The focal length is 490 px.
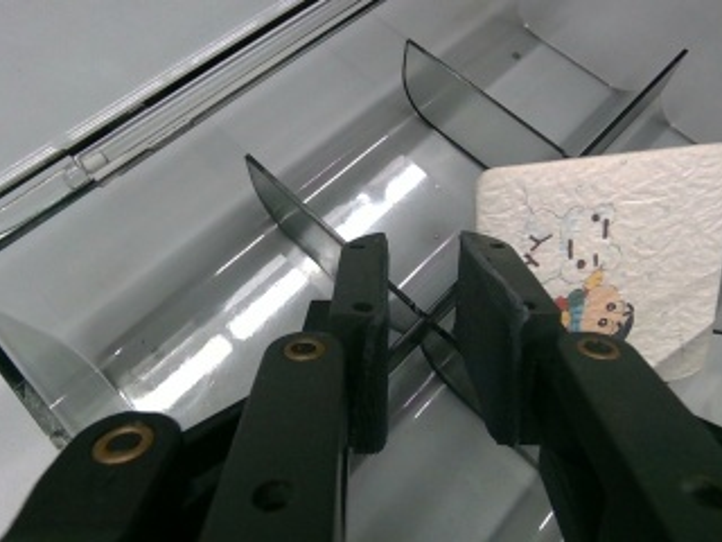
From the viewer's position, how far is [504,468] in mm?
117

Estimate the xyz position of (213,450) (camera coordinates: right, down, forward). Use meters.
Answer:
(-0.019, 0.024, 0.066)

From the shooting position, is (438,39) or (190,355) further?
(438,39)

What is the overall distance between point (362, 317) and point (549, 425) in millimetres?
31

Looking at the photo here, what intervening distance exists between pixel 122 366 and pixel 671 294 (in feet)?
0.437

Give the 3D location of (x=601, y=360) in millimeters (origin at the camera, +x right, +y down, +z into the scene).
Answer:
(32, 12, 63)

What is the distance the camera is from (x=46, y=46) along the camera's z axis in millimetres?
170

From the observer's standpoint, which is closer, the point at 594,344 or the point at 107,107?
the point at 594,344

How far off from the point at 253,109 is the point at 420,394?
0.340 ft

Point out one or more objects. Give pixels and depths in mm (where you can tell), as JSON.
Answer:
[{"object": "thin clear divider", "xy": [298, 215]}, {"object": "small white card", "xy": [630, 242], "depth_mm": 102}]

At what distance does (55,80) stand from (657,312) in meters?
0.191

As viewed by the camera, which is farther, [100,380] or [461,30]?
[461,30]

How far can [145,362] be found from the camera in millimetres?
126

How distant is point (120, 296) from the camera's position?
0.134 metres

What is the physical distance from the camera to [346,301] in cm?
7.8

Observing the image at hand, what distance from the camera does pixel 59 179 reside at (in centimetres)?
14.8

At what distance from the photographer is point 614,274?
0.105 meters

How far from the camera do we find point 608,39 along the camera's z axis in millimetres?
155
